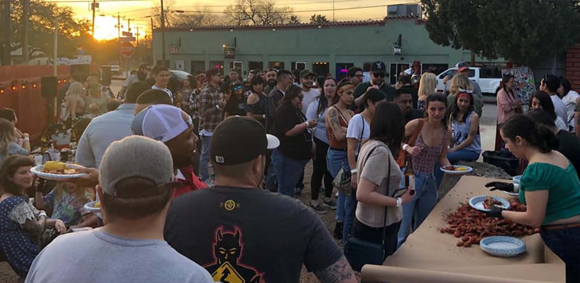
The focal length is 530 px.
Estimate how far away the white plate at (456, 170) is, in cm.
554.3
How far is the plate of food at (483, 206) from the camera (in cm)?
443.0
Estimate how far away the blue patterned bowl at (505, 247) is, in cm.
360.5
